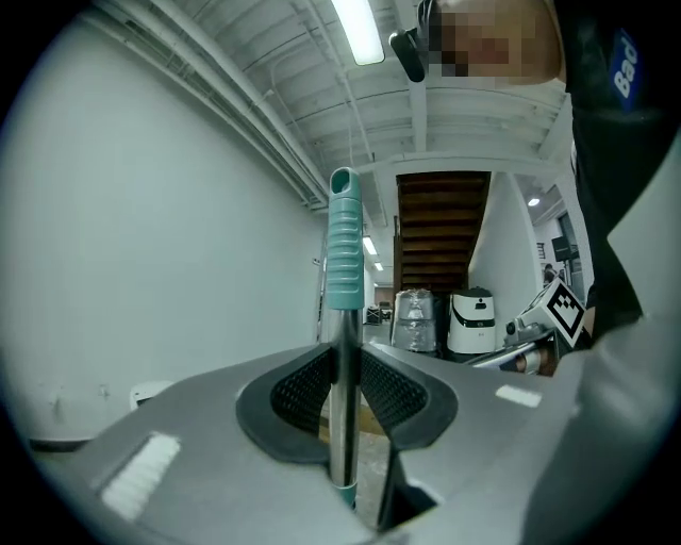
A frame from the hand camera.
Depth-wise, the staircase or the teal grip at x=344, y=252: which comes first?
The teal grip
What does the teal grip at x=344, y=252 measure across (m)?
0.021 meters
